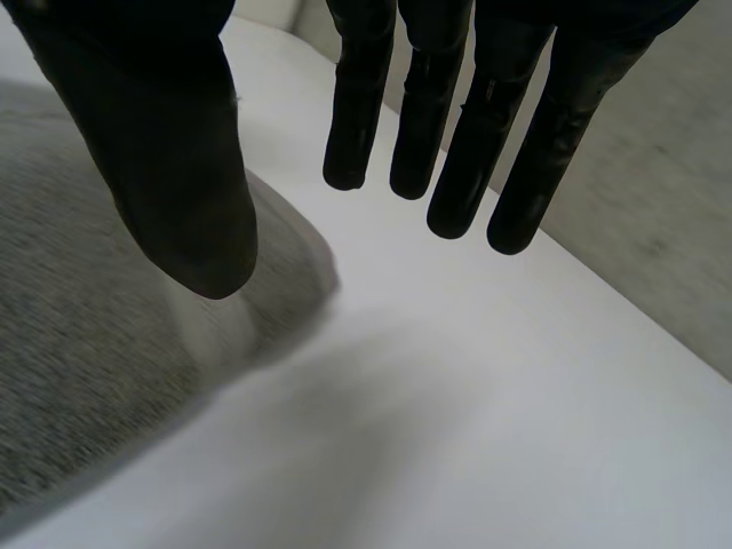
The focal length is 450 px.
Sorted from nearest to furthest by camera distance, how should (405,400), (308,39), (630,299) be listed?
1. (405,400)
2. (630,299)
3. (308,39)

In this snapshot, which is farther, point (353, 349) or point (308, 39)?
point (308, 39)

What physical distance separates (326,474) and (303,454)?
0.044 ft

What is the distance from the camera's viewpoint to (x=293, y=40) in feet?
2.846

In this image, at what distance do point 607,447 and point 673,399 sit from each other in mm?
165

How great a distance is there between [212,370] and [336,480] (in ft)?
0.255

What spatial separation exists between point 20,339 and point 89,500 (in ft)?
0.241

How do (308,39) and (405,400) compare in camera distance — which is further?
(308,39)

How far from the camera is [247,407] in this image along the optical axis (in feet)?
0.690

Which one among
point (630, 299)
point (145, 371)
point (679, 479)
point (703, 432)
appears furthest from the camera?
point (630, 299)

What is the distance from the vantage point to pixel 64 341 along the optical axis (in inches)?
7.47

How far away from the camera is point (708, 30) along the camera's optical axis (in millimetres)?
504

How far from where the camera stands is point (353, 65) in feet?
0.443

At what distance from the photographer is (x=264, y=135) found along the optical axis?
0.455m

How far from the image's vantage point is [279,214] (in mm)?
347

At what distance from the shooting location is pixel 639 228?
578mm

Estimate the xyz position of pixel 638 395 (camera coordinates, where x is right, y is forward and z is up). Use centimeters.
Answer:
(24.6, 39.6, -11.0)

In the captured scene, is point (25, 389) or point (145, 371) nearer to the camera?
point (25, 389)

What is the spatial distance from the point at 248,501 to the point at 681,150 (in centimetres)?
60.8

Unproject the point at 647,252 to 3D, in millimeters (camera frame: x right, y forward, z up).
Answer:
(368, 576, 24)

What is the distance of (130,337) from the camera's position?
20.6cm

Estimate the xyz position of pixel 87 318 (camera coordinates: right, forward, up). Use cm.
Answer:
(-12.4, 20.2, -2.2)

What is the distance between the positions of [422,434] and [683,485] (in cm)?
22.2
